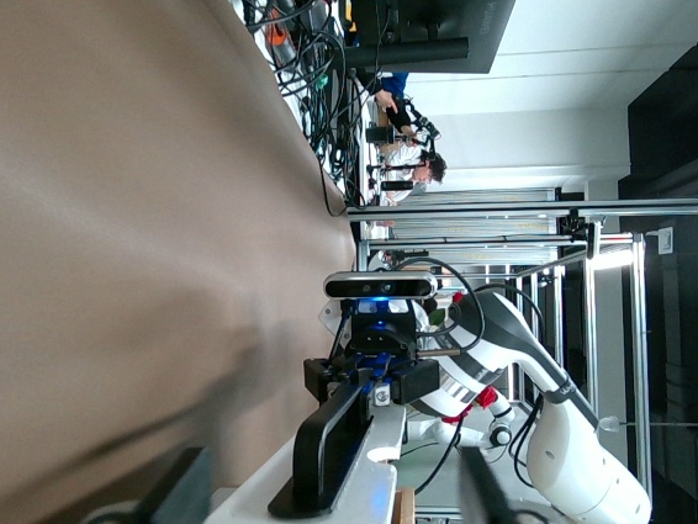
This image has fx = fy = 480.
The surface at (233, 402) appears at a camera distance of 55.5 cm.
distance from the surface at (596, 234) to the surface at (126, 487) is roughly 133.6 cm
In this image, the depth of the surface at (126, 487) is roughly 34.7 cm.
